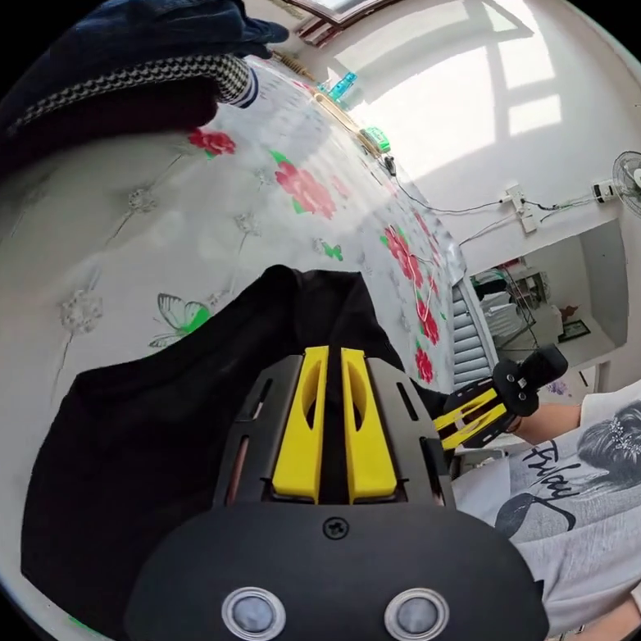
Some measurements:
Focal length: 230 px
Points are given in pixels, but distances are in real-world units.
Any idea how far the spot at (x=476, y=224) is from the spot at (x=378, y=500)? Reply in plain English. -> Around 1638 mm, point to point.
camera to the spot at (x=359, y=487) distance pls
Reply in plain English. -> 54 mm or so.
What's the range from the camera to the spot at (x=476, y=224)? Reply in plain English. -> Looks like 1196 mm.
